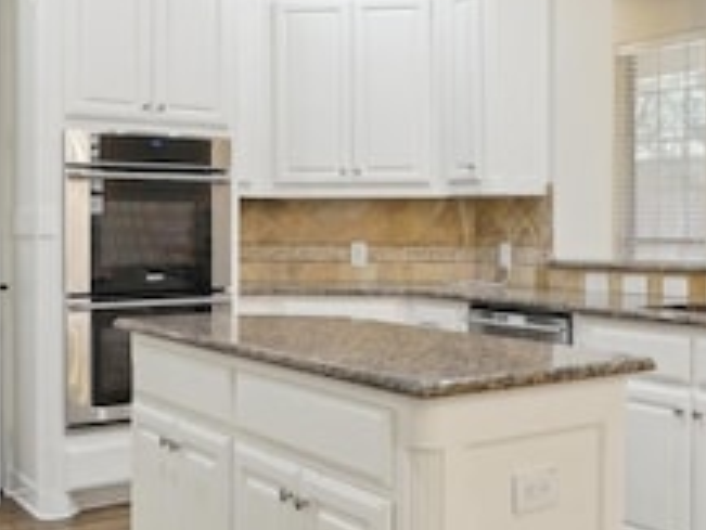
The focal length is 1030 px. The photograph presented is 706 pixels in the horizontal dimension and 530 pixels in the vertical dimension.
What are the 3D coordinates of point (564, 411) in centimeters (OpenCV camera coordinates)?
(44, 30, 212)

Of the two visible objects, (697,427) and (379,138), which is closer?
(697,427)

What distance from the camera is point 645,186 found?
6.41m

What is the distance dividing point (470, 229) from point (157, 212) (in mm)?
1681

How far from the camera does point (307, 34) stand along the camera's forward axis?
5.01 metres

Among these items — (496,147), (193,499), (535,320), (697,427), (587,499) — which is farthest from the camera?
(496,147)

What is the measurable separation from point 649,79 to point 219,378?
15.2ft

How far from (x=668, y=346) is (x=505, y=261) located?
1882 mm

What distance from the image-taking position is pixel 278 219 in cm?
543

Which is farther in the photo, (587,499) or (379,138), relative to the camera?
(379,138)

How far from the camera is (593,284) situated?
4.63 m

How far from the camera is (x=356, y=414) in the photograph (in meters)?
2.09

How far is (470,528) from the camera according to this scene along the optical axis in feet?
6.56

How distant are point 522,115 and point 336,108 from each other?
90 centimetres

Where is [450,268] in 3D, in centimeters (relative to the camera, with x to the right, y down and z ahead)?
(51, 1, 532)

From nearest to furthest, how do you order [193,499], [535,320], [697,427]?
1. [193,499]
2. [697,427]
3. [535,320]

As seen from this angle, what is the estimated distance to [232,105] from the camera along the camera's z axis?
467 centimetres

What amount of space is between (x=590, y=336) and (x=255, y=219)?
226cm

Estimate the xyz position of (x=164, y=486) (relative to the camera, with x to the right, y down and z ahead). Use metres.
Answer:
(-0.52, 0.61, 2.92)

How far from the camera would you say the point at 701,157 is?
6045mm

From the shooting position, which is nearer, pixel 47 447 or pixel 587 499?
pixel 587 499

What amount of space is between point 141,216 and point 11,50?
931 millimetres

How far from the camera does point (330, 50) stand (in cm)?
500
